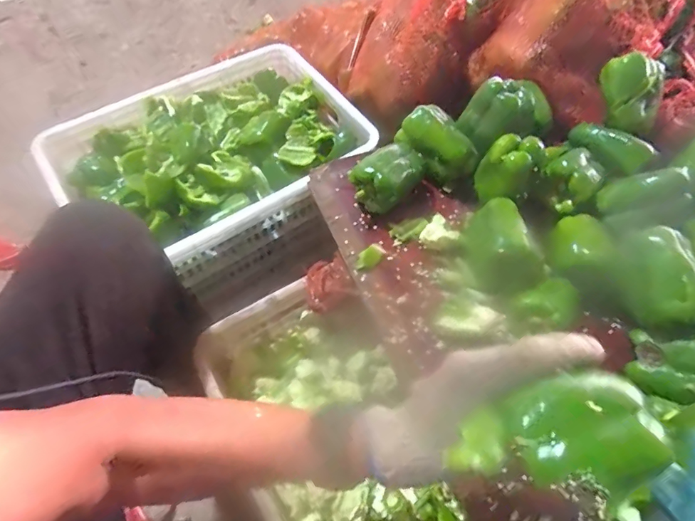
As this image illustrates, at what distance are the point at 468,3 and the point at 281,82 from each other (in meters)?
0.394

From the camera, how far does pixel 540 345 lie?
0.281 metres

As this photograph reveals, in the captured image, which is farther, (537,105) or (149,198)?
(149,198)

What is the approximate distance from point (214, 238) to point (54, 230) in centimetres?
23.4

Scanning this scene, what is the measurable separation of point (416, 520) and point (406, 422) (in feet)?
0.980

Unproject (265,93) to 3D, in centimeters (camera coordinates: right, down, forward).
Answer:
(-17.6, -35.8, 91.5)

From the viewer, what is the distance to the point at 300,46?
3.327ft

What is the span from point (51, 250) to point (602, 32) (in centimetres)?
76.6

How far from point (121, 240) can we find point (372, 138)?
0.453 m

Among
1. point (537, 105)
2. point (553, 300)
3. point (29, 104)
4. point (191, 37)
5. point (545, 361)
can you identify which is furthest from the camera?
point (191, 37)

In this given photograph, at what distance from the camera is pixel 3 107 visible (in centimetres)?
117.1

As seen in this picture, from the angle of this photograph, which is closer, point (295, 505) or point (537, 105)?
point (295, 505)

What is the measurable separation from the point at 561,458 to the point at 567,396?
35 millimetres

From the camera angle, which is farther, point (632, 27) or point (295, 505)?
point (632, 27)

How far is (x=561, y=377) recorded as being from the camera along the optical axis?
264 mm

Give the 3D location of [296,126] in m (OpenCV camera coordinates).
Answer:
(-0.091, -0.240, 0.765)

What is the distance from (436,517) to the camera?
1.690ft

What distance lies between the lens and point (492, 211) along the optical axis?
55.0cm

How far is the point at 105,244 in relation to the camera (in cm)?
50.3

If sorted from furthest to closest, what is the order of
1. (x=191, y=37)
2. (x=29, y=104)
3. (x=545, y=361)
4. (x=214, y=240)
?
(x=191, y=37) > (x=29, y=104) > (x=214, y=240) > (x=545, y=361)

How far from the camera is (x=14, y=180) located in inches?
41.74

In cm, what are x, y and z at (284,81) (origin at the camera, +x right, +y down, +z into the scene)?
(-13.3, -37.8, 90.2)

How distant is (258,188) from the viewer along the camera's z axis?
2.587 ft
